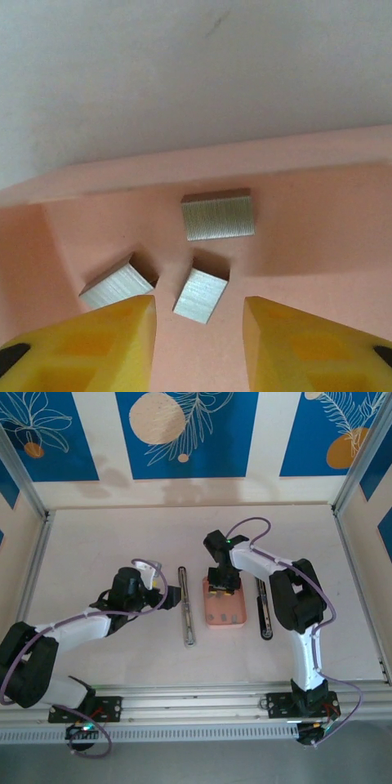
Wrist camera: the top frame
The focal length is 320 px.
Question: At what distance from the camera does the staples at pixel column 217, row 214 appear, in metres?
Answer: The depth is 0.090 metres.

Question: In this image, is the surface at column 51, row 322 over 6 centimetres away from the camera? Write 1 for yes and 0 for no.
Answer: 1

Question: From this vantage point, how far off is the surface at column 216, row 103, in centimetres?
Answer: I'd estimate 8.4 centimetres.

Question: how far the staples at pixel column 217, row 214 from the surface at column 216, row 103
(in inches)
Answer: I'd say 1.2 inches.

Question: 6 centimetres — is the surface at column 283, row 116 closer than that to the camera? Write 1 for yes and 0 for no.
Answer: 0

